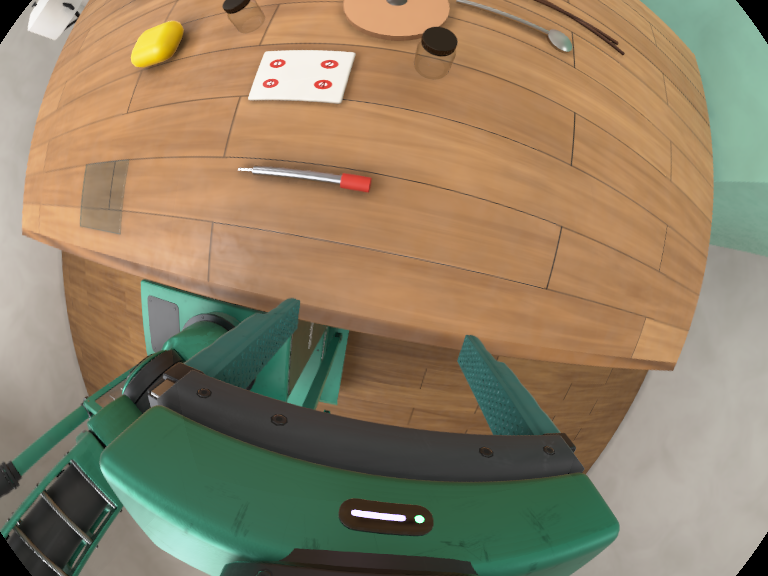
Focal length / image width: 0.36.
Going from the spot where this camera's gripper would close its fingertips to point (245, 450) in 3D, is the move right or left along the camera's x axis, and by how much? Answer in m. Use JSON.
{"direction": "left", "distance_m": 0.029}

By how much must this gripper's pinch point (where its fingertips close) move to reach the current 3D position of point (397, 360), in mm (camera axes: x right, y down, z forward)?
(69, 328, 1128)

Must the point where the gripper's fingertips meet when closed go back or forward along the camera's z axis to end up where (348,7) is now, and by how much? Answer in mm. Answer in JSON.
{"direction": "forward", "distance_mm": 77}

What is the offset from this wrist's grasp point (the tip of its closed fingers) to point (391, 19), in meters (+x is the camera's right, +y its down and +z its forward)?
(0.014, -0.464, 0.083)

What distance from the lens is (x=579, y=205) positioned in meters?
0.37

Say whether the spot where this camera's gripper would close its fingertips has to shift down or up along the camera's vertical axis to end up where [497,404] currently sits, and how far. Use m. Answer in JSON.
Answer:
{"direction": "down", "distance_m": 0.028}

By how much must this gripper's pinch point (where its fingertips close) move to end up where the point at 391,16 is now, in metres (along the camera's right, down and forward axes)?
(0.014, -0.471, 0.081)

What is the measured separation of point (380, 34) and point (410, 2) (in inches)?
3.68

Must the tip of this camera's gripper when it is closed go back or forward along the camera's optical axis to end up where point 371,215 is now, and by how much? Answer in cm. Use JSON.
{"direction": "forward", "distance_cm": 17.7}

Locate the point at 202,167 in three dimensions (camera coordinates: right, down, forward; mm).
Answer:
(-306, -203, 360)

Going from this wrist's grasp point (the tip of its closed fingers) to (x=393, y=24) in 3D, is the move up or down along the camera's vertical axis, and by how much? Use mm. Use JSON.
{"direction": "up", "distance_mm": 452}

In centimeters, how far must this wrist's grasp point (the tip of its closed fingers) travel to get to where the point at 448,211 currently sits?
24.7

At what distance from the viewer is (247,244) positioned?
39.2cm

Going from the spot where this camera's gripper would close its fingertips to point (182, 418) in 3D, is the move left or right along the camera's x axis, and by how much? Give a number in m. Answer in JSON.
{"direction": "left", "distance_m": 0.048}

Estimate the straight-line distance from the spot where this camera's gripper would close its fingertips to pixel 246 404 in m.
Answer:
0.14

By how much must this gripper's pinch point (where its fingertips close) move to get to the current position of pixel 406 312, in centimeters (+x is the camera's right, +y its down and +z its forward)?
(3.6, 0.3, 21.0)

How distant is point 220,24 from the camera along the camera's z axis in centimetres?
28.7

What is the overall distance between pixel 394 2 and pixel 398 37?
3.10 inches

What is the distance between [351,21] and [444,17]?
15.4 centimetres

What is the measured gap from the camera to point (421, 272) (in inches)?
15.81
